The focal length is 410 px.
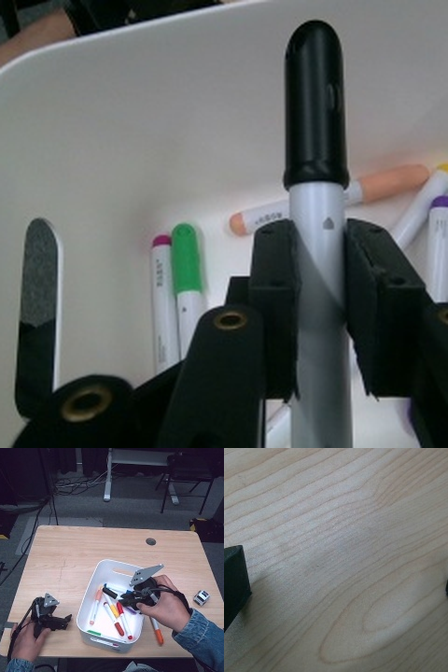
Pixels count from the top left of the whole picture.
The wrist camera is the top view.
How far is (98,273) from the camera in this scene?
8.89 inches

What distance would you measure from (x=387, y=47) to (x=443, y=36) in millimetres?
26

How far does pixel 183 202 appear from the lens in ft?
0.882

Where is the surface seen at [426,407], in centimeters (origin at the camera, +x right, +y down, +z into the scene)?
(3.5, 3.2, 6.6)

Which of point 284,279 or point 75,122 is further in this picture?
point 75,122

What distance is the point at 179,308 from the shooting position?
24.7 cm

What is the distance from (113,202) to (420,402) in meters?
0.204

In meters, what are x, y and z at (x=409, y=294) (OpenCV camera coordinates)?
(0.034, 0.013, 0.070)

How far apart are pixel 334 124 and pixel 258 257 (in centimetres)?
4.5

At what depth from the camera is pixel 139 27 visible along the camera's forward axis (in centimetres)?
16.7

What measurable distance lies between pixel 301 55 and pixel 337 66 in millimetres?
11

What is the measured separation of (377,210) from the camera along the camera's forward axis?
0.258 m

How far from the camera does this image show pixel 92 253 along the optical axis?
0.740 feet

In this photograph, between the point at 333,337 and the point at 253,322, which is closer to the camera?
the point at 253,322

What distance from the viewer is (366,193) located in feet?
0.832

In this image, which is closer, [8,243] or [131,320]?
[8,243]

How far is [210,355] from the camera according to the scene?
0.064 m
